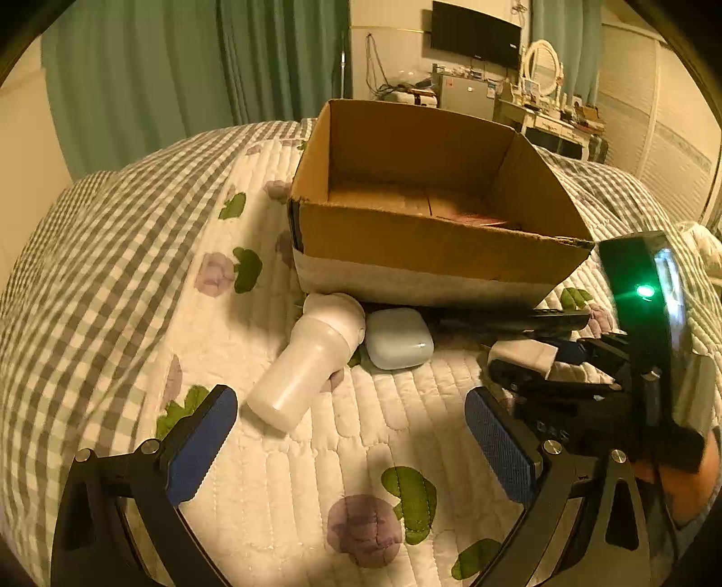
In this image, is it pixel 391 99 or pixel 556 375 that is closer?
pixel 556 375

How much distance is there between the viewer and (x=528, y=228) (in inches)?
9.17

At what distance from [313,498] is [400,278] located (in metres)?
0.148

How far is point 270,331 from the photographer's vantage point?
0.201 m

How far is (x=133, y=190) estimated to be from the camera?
216 mm

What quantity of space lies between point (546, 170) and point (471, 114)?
1792 millimetres

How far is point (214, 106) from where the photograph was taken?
1321 millimetres

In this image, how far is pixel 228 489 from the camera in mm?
109

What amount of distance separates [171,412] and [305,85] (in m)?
2.242

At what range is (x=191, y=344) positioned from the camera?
0.158 meters

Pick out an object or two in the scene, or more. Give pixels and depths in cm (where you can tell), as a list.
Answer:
- black remote (519, 319): 18.9 cm
- mirror (542, 68)
- pale blue case (397, 339): 19.6 cm
- checked blanket (113, 212)
- quilt (280, 479): 13.2 cm
- open cardboard box (433, 244): 15.5 cm

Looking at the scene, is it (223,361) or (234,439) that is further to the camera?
(223,361)

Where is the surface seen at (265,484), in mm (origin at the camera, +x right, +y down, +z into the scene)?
(-46, 95, 124)

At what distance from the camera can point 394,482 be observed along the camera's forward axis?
0.140 metres

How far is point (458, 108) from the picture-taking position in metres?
1.363

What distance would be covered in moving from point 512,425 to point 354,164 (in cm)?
30.9

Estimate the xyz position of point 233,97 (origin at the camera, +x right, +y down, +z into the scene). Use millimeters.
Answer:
(-881, -1592, 1491)

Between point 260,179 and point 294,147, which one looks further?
point 294,147
